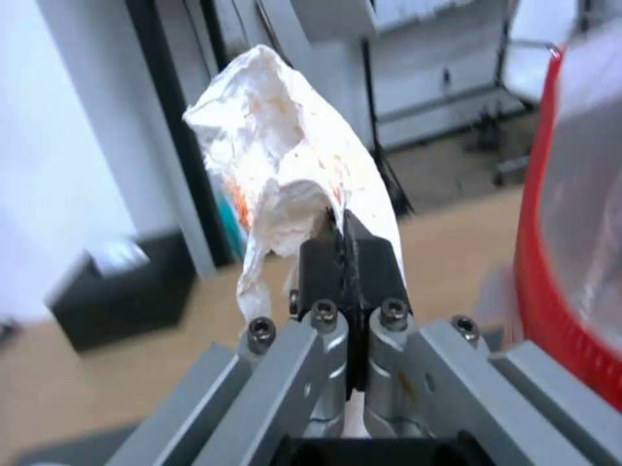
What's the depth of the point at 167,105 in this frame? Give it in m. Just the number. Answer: 0.647
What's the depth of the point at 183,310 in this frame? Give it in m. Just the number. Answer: 0.581
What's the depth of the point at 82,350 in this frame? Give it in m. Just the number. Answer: 0.560
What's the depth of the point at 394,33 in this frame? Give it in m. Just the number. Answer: 2.606
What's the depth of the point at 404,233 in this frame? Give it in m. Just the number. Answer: 0.608
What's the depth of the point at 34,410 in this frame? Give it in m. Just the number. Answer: 0.501
